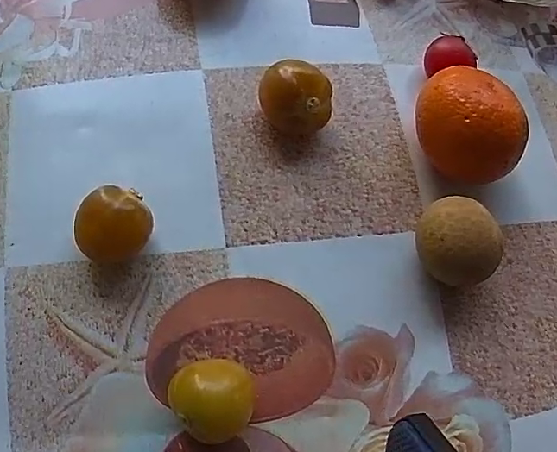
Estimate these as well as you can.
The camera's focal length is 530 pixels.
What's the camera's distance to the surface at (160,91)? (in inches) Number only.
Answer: 6.6
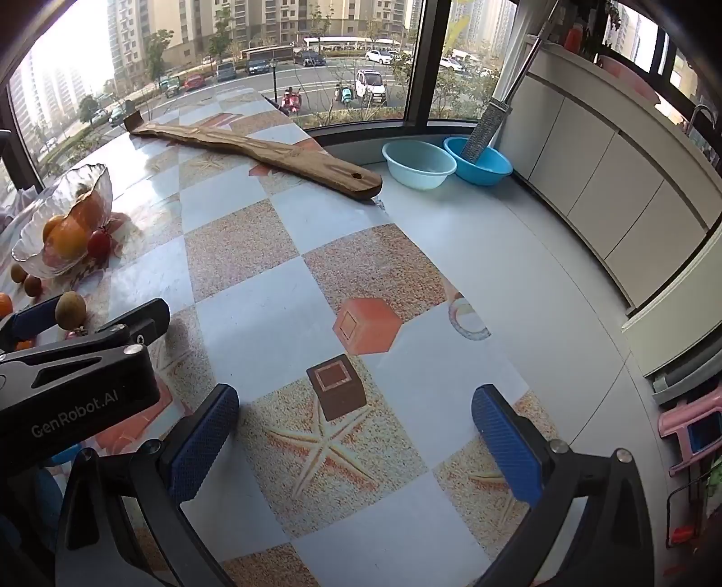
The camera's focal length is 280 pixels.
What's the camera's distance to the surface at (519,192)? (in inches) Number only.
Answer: 46.1
